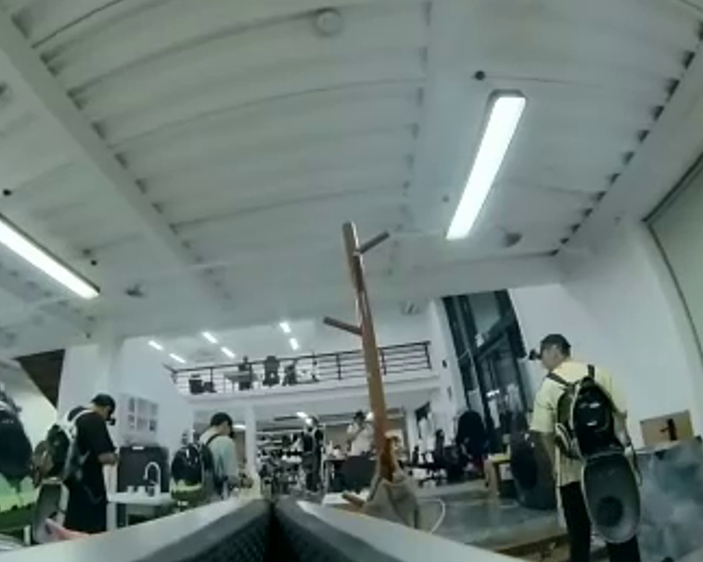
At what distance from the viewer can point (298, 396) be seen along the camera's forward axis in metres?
6.90

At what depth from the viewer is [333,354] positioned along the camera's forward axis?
7.29 meters

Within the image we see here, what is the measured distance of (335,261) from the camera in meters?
3.81

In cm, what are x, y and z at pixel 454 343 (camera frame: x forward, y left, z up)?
(796.1, -251.9, -146.2)

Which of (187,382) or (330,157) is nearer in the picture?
(330,157)

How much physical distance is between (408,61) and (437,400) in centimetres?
752.9

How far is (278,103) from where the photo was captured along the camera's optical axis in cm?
206.2

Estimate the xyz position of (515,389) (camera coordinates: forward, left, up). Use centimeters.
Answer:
(618.9, -329.1, -200.8)

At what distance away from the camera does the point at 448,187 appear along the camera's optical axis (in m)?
3.06

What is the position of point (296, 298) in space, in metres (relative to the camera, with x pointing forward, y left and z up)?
(4.203, 0.704, -0.217)

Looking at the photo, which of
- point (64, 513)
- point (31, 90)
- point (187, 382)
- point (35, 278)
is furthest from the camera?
point (187, 382)

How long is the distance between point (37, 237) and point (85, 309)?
1636 mm

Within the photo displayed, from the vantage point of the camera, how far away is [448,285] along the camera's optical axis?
428.8 centimetres

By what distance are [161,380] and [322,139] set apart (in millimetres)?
5182

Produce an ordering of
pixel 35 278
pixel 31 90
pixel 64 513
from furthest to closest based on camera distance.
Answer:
pixel 35 278, pixel 64 513, pixel 31 90

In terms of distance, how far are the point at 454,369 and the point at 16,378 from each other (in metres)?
9.19

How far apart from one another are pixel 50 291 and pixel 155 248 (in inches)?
72.08

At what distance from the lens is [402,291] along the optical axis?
4.27 m

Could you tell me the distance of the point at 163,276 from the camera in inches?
132.38

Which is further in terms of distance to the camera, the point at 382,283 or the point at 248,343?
the point at 248,343

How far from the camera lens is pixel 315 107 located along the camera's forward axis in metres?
2.15

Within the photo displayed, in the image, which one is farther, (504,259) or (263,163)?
(504,259)

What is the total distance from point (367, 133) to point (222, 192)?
123.9 cm
